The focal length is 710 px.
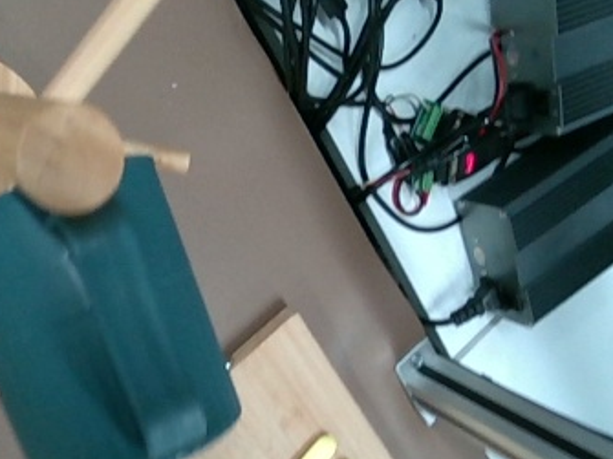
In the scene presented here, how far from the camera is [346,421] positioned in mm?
580

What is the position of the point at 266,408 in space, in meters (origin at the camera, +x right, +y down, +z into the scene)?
(-0.031, 0.137, 0.534)

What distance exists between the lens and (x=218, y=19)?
0.471 metres

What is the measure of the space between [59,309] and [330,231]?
1.333 ft

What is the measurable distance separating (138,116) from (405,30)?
0.225 metres

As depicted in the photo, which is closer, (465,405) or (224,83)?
(224,83)

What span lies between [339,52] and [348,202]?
0.383 feet

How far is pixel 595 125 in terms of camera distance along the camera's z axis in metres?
0.648

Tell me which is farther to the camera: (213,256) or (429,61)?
(429,61)

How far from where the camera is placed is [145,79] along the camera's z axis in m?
0.452

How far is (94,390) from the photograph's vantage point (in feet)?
0.514

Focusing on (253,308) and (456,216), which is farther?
(456,216)

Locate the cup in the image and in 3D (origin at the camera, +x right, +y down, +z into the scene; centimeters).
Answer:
(86,328), at (-5.0, 2.2, 15.5)

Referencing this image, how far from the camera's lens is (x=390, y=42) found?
1.830ft

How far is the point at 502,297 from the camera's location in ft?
2.100

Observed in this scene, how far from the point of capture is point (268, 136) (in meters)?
0.509

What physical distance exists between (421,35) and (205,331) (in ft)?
1.466

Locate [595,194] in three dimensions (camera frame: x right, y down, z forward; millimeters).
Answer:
(240, -28, 634)
